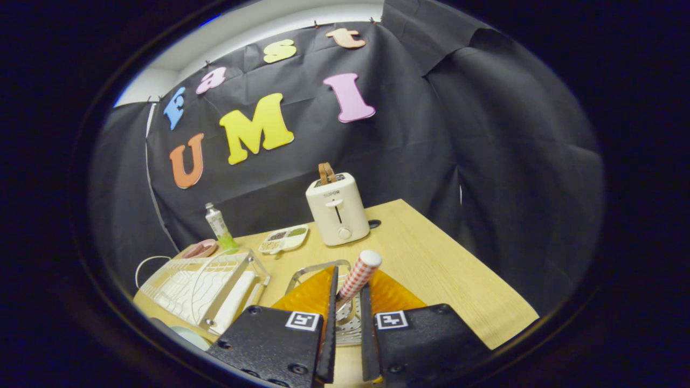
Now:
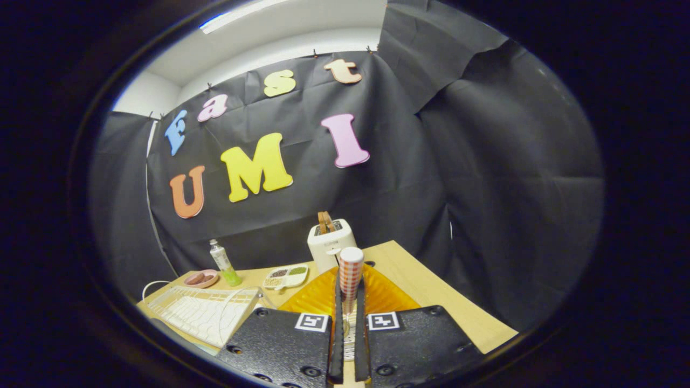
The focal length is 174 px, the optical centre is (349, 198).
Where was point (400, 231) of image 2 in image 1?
[408, 189]
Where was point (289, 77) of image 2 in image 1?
[289, 45]
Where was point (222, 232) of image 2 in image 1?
[222, 197]
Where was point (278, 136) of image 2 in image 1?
[278, 95]
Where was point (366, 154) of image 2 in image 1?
[372, 109]
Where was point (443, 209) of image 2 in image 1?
[454, 170]
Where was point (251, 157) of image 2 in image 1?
[250, 118]
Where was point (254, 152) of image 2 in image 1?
[253, 113]
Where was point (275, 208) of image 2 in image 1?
[276, 166]
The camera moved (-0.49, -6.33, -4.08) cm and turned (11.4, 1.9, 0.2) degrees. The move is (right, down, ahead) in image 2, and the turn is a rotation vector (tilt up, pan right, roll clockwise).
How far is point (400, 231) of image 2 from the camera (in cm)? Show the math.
In image 1: (408, 189)
Lens distortion: too large to triangulate
Depth by eye ~ 76.7 cm
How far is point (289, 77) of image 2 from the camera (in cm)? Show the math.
In image 1: (289, 45)
Lens distortion: too large to triangulate
Depth by eye ~ 74.2 cm
